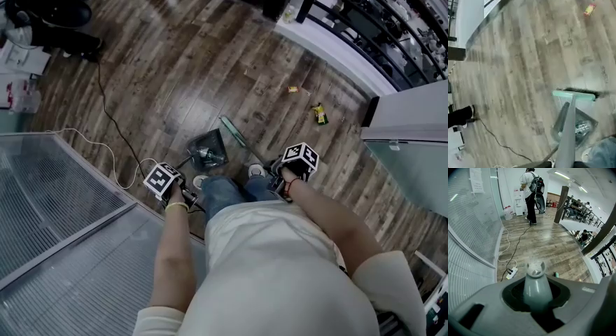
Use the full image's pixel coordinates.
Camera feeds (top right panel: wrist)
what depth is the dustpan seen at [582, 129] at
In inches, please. 28 in
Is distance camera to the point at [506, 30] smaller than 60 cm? no
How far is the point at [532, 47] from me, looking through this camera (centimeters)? 101 cm
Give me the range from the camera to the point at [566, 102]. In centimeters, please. 80 cm
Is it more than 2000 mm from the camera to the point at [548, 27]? no
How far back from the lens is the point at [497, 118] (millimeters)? 1404 mm
